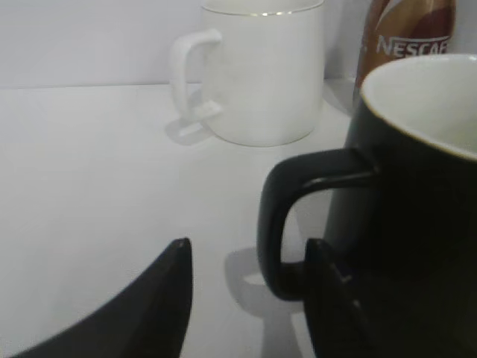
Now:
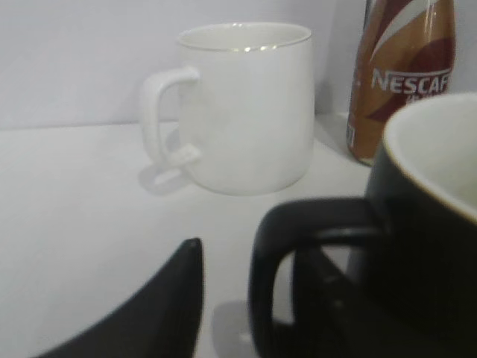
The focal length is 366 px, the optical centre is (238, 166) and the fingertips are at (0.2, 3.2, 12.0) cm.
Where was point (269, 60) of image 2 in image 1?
[284, 24]
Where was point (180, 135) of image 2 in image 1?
[203, 92]
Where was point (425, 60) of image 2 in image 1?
[426, 28]
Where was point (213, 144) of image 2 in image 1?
[232, 100]
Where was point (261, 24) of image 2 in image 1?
out of view
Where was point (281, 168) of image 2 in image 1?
[292, 123]
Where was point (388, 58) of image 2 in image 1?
[392, 25]
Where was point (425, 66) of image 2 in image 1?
[425, 33]
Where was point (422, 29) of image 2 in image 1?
out of view
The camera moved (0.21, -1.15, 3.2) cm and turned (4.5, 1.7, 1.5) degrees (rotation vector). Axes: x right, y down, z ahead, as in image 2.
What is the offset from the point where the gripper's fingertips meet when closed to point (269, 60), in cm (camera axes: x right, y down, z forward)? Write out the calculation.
Match in image 1: (284, 24)
Lens distortion: small
Corrected for the turn = (284, 24) rotated by (-4.5, -1.7, -1.5) degrees = (269, 56)
Shift in y = 56 - 60 = -4 px, too small to triangulate
Depth by eye: about 19.2 cm
Right of the camera = (x - centre x) * depth / focal length = (269 - 238) * 19.2 / 366 = 1.6 cm
Down from the camera = (y - centre y) * depth / focal length = (60 - 166) * 19.2 / 366 = -5.6 cm
Offset = (right, down, depth) - fingertips = (1.6, -5.6, 19.2) - (0.2, 3.2, 12.0) = (1.4, -8.8, 7.2) cm
Between the fingers? no
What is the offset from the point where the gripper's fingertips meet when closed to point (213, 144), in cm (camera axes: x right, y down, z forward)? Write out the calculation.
Match in image 1: (232, 100)
Lens distortion: small
Corrected for the turn = (232, 100) rotated by (-4.5, -1.7, -1.5) degrees = (220, 130)
Shift in y = 130 - 144 = -14 px
Pixels from centre = 130 - 166 = -36 px
Depth = (focal length * move down - pixels from centre * move ahead) / shift = (366 * (-1.15) - (-36) * 3.2) / (-14) = (-420.9 - (-115.2)) / (-14) = -305.7 / (-14) = 21.8 cm
Right of the camera = (x - centre x) * depth / focal length = (213 - 238) * 21.8 / 366 = -1.5 cm
Down from the camera = (y - centre y) * depth / focal length = (144 - 166) * 21.8 / 366 = -1.3 cm
Offset = (right, down, depth) - fingertips = (-1.5, -1.3, 21.8) - (0.2, 3.2, 12.0) = (-1.7, -4.5, 9.8) cm
Between the fingers? no
